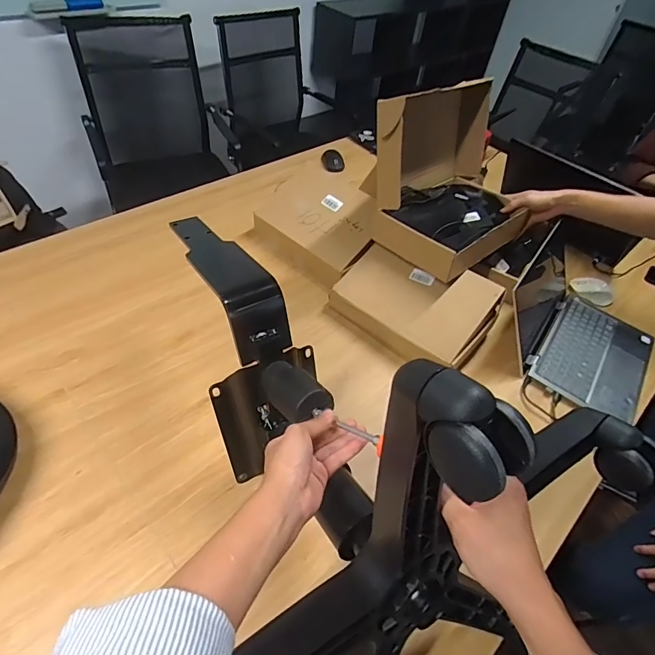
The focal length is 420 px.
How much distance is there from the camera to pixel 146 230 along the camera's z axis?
3.599 ft

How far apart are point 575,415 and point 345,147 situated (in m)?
1.255

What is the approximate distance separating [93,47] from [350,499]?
210.1 centimetres

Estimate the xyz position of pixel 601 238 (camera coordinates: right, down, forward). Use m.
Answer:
(0.756, -0.244, 1.160)

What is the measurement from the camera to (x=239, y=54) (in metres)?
2.187

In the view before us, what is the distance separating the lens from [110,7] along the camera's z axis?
1.700m

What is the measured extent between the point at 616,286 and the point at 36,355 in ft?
4.588

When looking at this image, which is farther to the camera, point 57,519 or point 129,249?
point 129,249

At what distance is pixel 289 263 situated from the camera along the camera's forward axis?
1074 millimetres

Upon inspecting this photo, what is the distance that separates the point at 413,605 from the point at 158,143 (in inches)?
89.35

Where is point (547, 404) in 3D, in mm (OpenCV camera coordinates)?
(435, 151, 830)

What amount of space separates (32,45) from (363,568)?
7.174 feet

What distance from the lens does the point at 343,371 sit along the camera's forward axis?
0.867 metres

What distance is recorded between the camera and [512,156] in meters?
1.201

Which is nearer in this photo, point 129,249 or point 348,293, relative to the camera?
point 348,293

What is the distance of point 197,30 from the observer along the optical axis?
206.9 cm

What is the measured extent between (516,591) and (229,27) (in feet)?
8.509

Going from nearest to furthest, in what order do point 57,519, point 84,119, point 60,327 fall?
point 57,519 → point 60,327 → point 84,119

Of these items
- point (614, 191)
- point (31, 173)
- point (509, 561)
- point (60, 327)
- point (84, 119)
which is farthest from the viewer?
point (31, 173)

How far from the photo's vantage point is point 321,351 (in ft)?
2.974

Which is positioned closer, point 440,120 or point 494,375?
point 494,375

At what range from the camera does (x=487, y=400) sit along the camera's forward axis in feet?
0.772

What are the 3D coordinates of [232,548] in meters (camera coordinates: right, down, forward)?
(-0.072, 0.167, 0.319)
